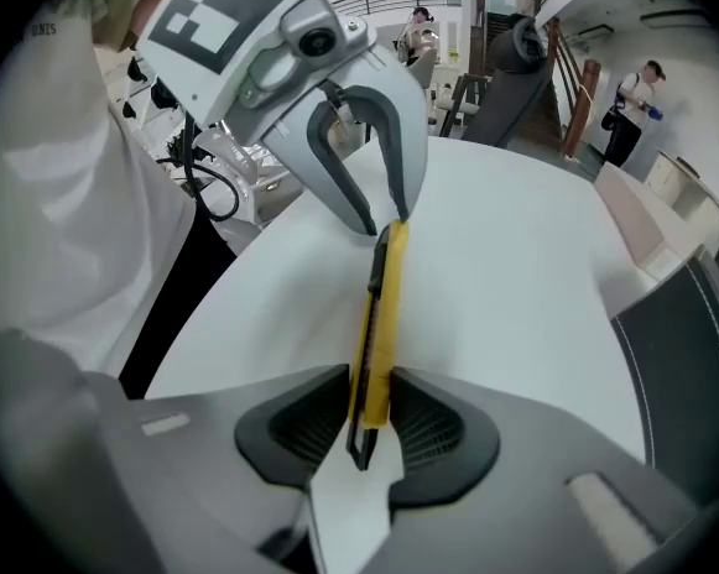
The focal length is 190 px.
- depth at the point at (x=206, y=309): 0.16 metres
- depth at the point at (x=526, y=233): 0.15 metres
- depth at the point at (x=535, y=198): 0.17 metres
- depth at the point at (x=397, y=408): 0.10 metres
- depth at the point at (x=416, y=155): 0.10 metres
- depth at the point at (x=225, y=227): 1.37 metres
